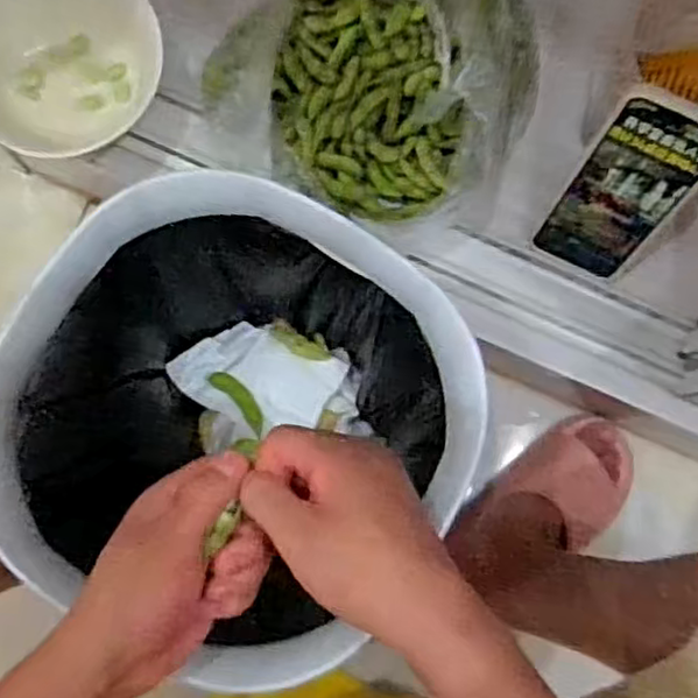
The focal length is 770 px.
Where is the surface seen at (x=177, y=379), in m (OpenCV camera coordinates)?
(-0.132, 0.026, 0.592)

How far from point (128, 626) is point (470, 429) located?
217mm

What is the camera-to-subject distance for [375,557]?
12.23 inches

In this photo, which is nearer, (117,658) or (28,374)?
(117,658)

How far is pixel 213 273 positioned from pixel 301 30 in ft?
0.67

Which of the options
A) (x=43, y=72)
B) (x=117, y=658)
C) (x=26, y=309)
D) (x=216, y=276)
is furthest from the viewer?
(x=43, y=72)

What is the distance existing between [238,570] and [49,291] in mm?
199

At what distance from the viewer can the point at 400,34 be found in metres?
0.61

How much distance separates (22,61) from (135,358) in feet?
0.84

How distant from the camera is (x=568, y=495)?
0.67 metres

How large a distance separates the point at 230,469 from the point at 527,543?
0.38 metres

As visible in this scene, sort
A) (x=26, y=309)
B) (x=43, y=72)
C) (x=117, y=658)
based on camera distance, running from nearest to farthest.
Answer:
(x=117, y=658) → (x=26, y=309) → (x=43, y=72)

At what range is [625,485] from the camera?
0.72 m

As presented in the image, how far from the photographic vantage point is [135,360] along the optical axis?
528mm

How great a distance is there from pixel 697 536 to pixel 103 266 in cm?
60.8

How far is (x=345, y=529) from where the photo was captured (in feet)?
1.03

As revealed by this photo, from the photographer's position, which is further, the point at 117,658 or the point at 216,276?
the point at 216,276

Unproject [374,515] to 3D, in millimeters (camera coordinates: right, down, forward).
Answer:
(10, 70, 315)

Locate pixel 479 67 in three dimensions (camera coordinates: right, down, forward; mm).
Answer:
(90, -193, 554)

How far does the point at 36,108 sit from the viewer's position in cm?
62.7

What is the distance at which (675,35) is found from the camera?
1.977 feet

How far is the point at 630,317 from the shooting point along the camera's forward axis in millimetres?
642

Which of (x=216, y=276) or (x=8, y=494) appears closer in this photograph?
(x=8, y=494)
